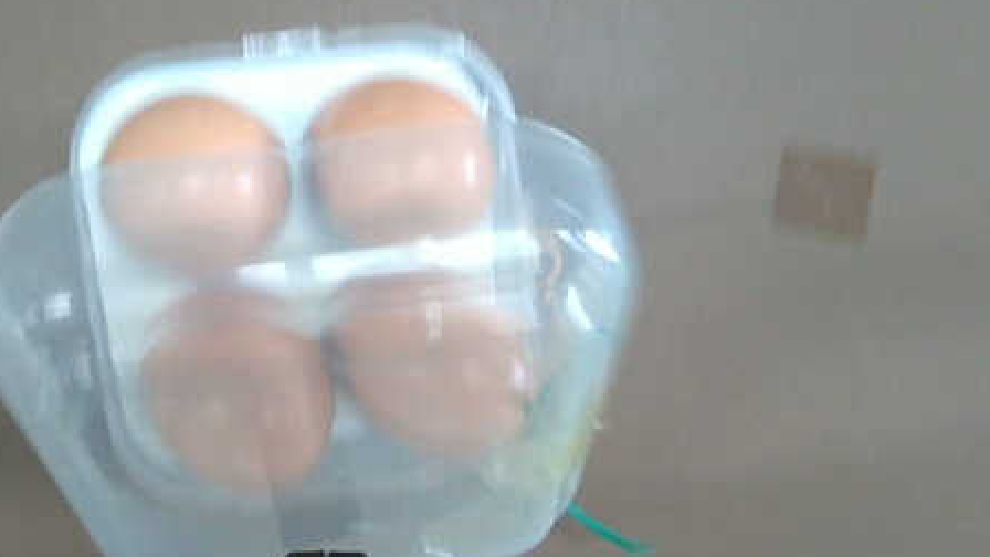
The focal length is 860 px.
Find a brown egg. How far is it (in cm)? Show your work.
Position in the image: (199, 202)
Endpoints: (106, 148), (284, 215)
Span in pixels = √((284 - 106)² + (215 - 148)²) = 190 px
Actual span ≈ 4.1 cm
Depth = focal length · actual span / span in pixels = 860 · 4.1 / 190 = 18.6 cm
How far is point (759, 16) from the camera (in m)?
0.241
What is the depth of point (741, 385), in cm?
24.8
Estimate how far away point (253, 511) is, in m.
0.207
